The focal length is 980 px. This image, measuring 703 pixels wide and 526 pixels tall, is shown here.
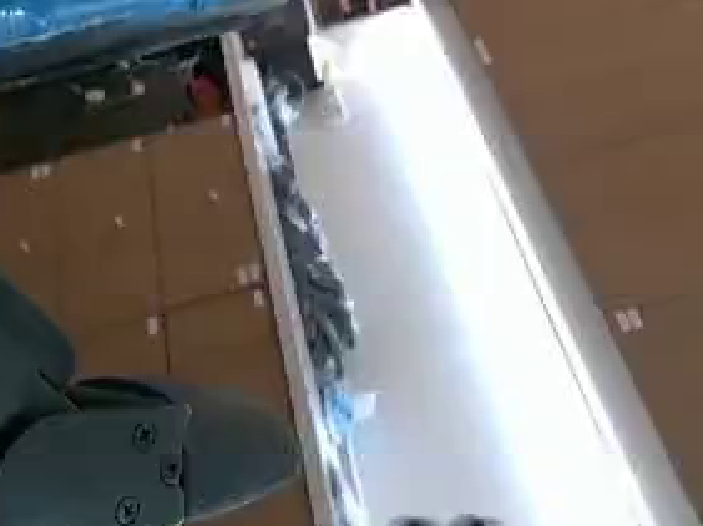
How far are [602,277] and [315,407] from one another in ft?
2.301

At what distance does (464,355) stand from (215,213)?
2.457ft

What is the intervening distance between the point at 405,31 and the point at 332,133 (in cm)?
49.9

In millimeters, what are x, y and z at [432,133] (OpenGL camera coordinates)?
(242, 392, -2945)

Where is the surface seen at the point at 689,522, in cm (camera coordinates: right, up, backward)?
(64.1, -49.1, -189.5)

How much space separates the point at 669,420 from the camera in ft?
6.403

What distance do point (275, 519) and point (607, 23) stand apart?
1.616 meters

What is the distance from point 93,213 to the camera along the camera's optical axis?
8.737 ft

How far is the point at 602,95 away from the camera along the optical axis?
2523 mm

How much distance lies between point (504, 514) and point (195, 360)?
0.779 meters

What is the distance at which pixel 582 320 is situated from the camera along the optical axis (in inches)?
88.18

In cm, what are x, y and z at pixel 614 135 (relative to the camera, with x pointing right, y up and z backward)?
(65.0, 31.7, -243.1)

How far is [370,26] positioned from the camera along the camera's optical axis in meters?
3.339

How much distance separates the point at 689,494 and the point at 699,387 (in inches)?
9.06

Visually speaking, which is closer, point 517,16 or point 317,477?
point 317,477

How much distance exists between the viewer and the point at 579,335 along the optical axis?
221.7 cm

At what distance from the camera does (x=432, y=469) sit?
2.257m

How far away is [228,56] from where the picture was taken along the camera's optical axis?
295.5 centimetres

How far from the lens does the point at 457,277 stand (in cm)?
258.6
